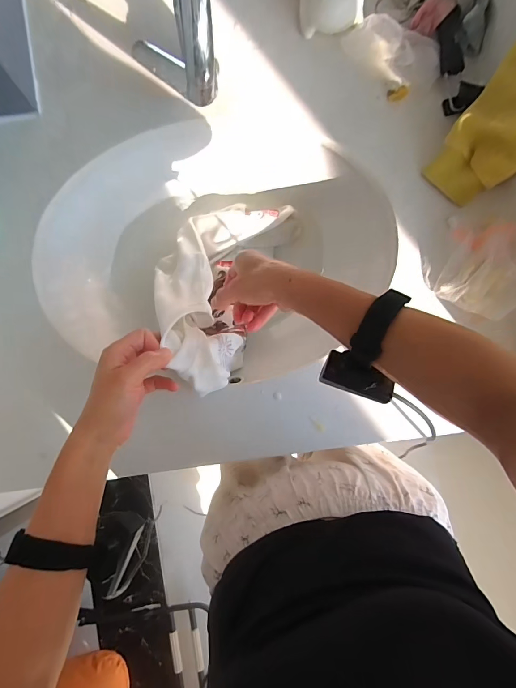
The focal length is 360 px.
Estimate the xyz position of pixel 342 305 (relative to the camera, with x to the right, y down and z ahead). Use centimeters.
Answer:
(7.3, -3.1, 32.0)

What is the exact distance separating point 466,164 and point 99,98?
49.2 centimetres

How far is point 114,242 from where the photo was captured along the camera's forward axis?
583 mm

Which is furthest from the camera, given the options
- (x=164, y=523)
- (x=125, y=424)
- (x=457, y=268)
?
(x=164, y=523)

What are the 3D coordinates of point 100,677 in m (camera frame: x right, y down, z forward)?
(-0.423, 0.900, 0.855)

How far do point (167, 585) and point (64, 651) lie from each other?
1.098 metres

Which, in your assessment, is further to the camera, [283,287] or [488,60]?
[488,60]

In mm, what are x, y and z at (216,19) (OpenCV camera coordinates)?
(-57, -421, 512)

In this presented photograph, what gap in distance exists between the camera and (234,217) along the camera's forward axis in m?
0.600

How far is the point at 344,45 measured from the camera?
20.36 inches

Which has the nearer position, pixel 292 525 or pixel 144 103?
pixel 292 525

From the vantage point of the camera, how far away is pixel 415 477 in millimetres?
452

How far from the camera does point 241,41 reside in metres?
0.514

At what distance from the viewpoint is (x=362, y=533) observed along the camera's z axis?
1.102 ft

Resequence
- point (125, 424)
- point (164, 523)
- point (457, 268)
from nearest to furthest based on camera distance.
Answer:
1. point (125, 424)
2. point (457, 268)
3. point (164, 523)

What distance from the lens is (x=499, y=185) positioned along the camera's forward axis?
0.483 metres

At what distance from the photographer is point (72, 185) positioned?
19.41 inches

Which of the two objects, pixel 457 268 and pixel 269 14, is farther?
pixel 269 14

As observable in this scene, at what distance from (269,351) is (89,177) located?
349 millimetres

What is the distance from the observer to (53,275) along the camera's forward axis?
0.506 m

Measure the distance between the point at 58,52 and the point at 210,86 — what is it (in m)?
0.357

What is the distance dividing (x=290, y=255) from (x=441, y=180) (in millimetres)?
235

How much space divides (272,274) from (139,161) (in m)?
0.315
